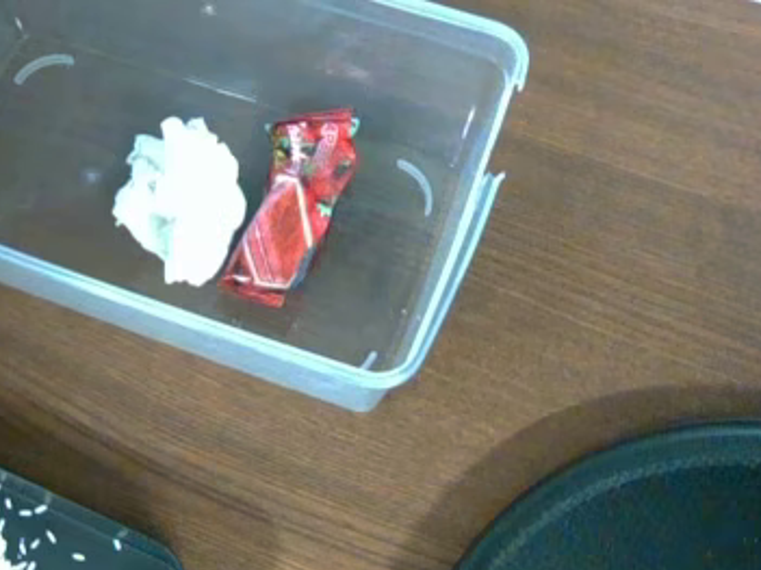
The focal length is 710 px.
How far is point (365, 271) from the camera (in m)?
0.399
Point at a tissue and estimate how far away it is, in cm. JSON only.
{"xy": [178, 204], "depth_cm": 37.3}
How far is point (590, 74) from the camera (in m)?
0.435
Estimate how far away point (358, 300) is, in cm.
39.4
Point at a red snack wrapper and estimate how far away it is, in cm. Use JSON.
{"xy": [313, 137], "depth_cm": 39.4}
